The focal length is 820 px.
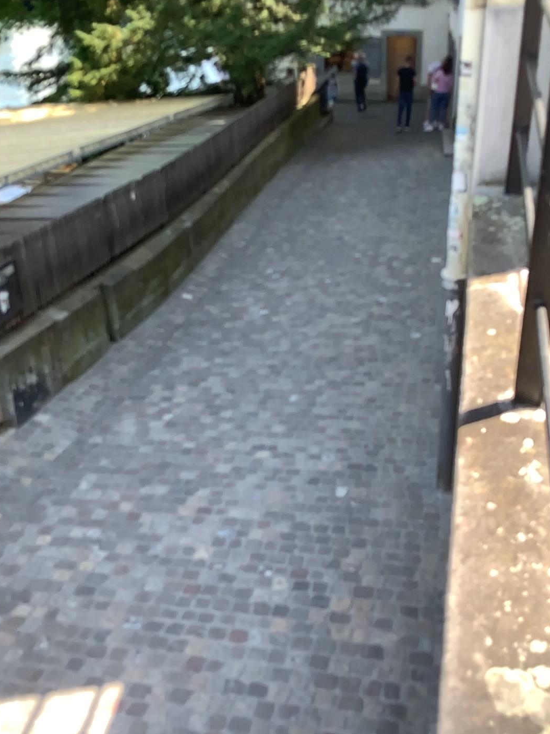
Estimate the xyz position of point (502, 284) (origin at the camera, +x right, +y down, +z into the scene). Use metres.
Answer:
(0.83, -0.30, 2.96)

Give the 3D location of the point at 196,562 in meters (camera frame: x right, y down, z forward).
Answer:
(-0.42, 1.05, 4.43)

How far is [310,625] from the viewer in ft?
12.9

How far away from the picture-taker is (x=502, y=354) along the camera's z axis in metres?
2.51

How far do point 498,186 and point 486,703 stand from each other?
9.38 feet

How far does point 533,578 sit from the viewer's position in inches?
68.3

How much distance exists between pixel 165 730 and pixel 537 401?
2127 mm

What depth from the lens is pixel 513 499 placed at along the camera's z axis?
194 centimetres

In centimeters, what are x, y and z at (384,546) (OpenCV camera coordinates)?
(60, 98, 445)

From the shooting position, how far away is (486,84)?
12.3 feet

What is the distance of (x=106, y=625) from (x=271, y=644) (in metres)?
0.82

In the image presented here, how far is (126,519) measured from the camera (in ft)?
16.0

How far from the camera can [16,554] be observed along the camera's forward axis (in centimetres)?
460

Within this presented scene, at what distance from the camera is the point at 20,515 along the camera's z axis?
5015 millimetres

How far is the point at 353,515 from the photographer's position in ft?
15.6
